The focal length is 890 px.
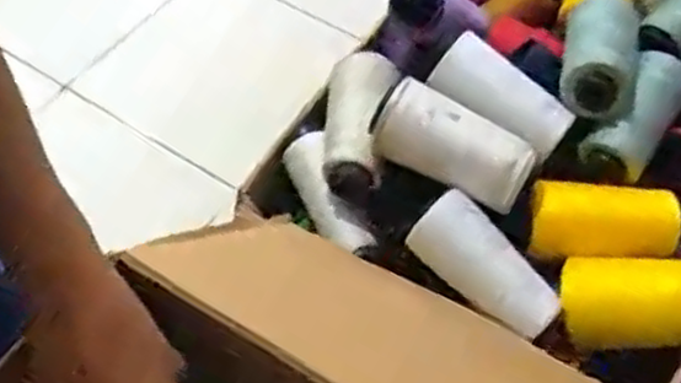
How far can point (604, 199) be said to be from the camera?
2.052 ft

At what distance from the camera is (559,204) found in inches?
24.46

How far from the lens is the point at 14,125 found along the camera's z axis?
40.2cm

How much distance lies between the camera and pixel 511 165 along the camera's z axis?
23.16 inches

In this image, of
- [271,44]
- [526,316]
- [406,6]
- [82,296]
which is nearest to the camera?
[82,296]

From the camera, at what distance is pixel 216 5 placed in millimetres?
1671

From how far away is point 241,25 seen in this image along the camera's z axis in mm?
1644

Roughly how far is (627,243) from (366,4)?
43.69 inches

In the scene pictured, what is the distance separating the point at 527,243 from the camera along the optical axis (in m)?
0.629

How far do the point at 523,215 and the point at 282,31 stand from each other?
109.0 cm

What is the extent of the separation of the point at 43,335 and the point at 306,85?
46.99 inches

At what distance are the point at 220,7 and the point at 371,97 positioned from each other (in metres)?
1.086

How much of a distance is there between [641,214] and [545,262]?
0.249ft

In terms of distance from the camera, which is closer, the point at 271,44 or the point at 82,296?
the point at 82,296

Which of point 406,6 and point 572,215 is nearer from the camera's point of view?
point 572,215

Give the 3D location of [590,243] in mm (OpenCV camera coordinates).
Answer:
(176, 37, 620)

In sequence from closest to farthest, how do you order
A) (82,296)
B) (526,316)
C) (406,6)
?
(82,296) → (526,316) → (406,6)

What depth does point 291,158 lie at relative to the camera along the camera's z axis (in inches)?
26.58

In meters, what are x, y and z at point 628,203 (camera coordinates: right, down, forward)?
(0.205, 0.008, 0.625)

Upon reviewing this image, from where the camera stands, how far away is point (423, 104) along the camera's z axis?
1.973 ft

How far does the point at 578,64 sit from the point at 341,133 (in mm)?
180

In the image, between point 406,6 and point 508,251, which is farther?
point 406,6

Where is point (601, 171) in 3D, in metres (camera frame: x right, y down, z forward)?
(0.186, -0.014, 0.627)
